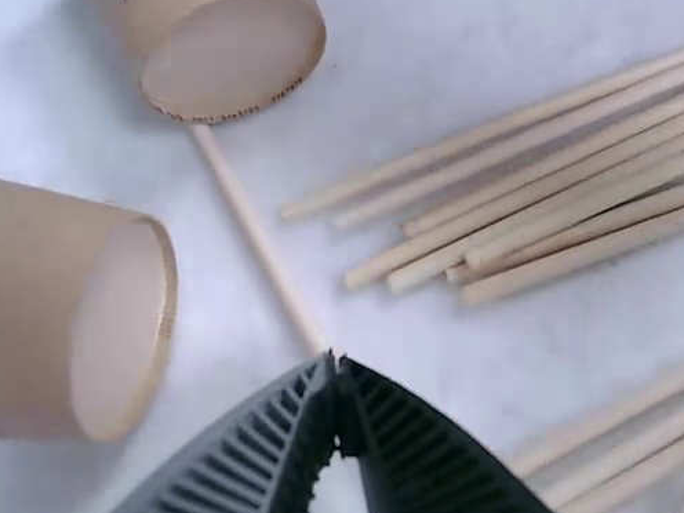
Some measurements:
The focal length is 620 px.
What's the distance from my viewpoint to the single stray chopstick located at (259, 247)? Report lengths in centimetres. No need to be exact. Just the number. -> 18
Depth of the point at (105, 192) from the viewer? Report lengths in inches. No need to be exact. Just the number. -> 8
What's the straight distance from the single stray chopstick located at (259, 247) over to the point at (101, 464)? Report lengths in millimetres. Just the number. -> 69
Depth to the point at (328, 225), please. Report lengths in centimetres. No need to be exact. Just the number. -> 18
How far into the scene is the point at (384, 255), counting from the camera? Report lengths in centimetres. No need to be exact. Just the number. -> 17
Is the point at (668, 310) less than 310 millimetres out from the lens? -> Yes.
